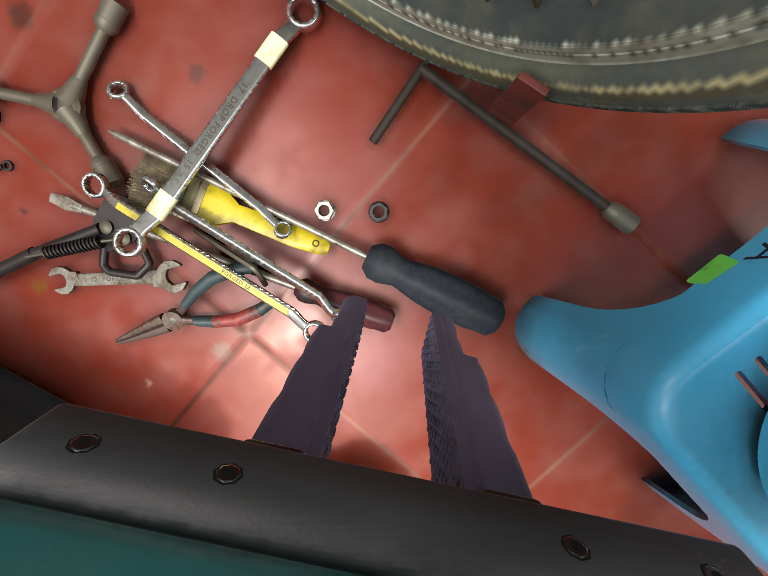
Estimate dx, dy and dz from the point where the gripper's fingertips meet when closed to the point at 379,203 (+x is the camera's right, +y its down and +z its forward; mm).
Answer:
(-9, -91, 135)

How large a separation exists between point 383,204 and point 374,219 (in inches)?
0.59

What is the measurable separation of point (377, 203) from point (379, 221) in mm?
15

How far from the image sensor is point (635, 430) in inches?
9.85

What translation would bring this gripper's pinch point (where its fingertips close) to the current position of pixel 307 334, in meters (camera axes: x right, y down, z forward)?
(-0.069, 0.019, 0.132)

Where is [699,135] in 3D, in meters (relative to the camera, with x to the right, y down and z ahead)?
(0.257, -0.124, 0.330)

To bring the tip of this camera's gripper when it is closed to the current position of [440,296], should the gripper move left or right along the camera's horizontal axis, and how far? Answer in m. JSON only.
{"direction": "right", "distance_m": 0.040}

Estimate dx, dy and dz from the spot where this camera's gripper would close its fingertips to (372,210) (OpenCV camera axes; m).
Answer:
(-0.015, -0.085, 0.137)

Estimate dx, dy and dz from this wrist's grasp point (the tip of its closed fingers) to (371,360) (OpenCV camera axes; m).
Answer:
(-0.017, 0.048, 0.172)

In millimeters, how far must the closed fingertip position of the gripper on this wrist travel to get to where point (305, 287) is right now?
149

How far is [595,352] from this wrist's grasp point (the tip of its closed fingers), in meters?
0.148

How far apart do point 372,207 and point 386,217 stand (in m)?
0.014

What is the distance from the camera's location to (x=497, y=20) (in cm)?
23.5

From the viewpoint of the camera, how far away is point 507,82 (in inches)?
10.27

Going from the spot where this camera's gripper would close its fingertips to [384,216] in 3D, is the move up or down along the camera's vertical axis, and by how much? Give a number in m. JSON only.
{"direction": "up", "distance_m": 0.080}

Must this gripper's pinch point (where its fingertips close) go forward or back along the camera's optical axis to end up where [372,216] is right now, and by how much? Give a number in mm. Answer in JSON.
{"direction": "forward", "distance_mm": 137}

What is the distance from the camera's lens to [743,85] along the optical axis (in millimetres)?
160

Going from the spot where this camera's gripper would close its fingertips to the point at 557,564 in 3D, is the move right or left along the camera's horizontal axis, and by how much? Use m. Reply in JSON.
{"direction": "right", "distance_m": 0.021}

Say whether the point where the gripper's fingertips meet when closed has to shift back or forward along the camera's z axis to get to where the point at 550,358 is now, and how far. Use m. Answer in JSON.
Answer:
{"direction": "forward", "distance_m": 0.107}

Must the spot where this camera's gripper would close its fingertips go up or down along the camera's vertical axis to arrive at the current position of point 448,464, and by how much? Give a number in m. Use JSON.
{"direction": "down", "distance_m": 0.026}
